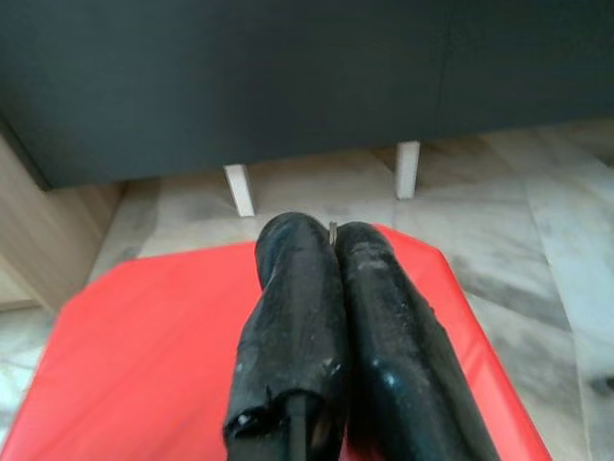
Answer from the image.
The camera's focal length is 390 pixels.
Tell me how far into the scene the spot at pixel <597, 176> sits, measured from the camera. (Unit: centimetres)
100.0 centimetres
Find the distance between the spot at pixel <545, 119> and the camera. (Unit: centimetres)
78.6 centimetres
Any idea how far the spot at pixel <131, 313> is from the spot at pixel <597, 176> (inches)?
45.9 inches
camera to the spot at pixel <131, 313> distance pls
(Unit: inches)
9.9 inches
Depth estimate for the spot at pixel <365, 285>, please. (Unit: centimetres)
6.6 centimetres
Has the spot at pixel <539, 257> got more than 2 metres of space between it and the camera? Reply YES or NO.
NO
